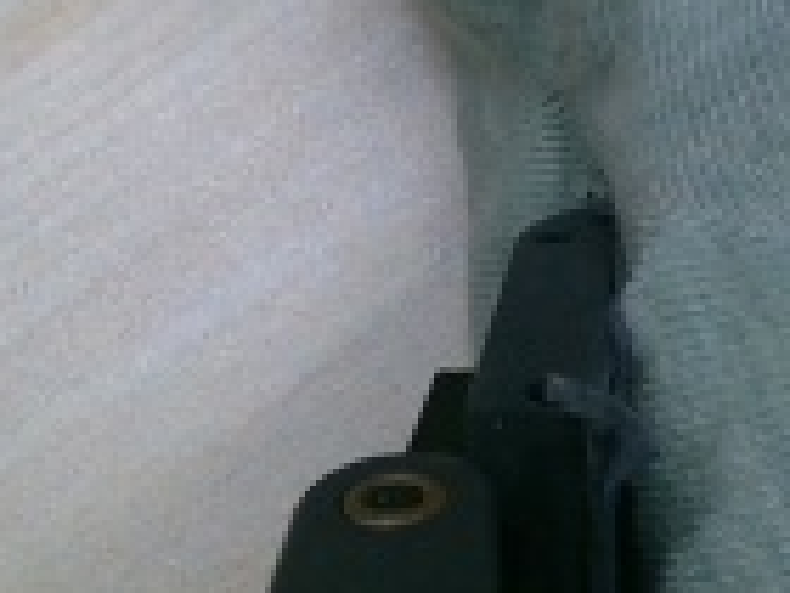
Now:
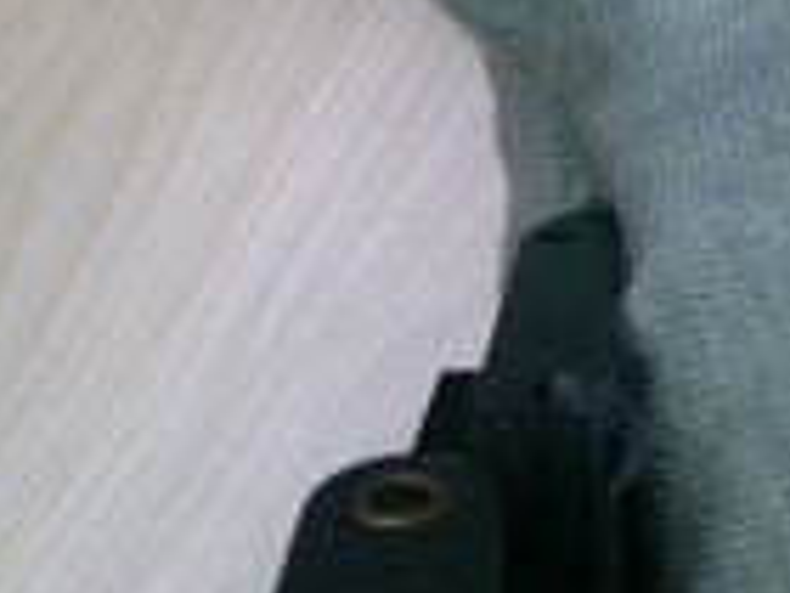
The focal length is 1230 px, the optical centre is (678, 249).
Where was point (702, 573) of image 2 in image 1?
moved
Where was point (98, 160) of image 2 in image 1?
out of view
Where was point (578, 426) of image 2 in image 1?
on the gripper
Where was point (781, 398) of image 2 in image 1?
moved
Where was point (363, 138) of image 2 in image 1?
out of view
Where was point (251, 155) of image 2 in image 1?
out of view
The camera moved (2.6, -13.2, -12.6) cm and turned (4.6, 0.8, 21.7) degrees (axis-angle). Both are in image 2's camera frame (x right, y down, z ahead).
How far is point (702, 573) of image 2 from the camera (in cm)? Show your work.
Same point in image 1: it moved, so can't triangulate
Estimated depth ≈ 8.7 cm
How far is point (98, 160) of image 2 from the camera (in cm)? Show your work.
Same point in image 1: out of view, so can't triangulate
Estimated depth ≈ 30.5 cm
